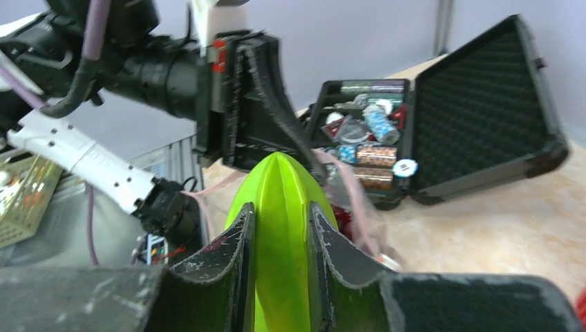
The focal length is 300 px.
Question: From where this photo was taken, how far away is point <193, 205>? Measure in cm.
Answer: about 63.2 centimetres

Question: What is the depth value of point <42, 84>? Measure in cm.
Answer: about 25.4 centimetres

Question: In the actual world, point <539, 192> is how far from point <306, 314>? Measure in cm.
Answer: about 55.5 centimetres

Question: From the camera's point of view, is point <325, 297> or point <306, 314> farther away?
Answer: point <306, 314>

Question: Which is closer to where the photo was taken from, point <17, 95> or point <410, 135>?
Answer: point <17, 95>

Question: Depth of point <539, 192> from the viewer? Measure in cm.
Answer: about 49.9 centimetres

